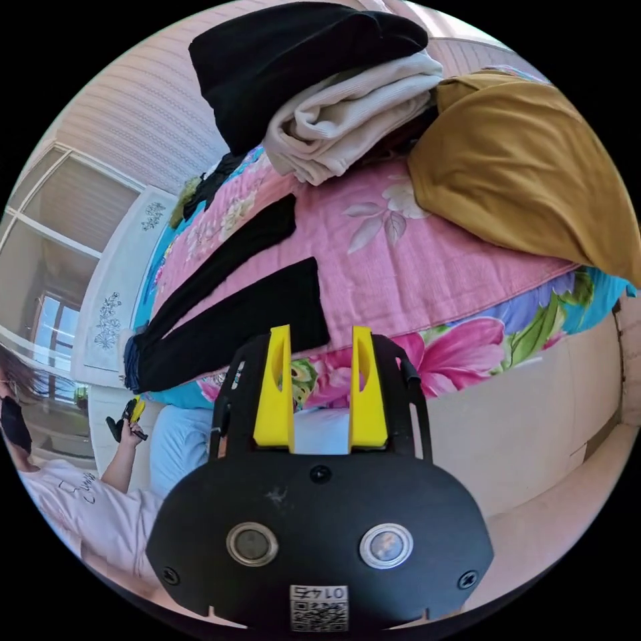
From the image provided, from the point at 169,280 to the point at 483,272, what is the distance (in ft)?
3.45

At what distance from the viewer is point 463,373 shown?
182mm

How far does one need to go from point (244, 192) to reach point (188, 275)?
0.34 m

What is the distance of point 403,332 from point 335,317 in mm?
82

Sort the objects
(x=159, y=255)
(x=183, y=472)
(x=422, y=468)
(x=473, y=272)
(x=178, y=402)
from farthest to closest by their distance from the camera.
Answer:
1. (x=159, y=255)
2. (x=178, y=402)
3. (x=183, y=472)
4. (x=473, y=272)
5. (x=422, y=468)

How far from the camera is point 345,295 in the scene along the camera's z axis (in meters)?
0.23

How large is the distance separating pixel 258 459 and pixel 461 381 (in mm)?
236

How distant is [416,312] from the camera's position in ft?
0.62

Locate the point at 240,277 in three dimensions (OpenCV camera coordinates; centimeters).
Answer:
(-16.2, -10.1, 34.8)

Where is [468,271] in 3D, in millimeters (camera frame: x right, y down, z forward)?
(158, -61, 161)

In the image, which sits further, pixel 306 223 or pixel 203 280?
pixel 203 280

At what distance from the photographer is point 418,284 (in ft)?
0.62

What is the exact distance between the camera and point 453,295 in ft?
0.56

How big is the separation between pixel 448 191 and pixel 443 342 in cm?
18.7

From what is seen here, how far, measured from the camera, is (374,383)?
7.8 centimetres

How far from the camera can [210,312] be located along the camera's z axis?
1.217 ft

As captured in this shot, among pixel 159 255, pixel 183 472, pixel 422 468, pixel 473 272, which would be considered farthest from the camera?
pixel 159 255

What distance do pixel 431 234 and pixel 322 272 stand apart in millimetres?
148

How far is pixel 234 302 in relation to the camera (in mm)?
333

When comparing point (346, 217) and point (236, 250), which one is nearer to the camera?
point (346, 217)

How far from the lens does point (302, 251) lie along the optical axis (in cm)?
27.6

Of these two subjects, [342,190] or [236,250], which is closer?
[342,190]

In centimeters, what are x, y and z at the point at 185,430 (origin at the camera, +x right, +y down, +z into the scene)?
(-48.1, 36.0, 50.0)
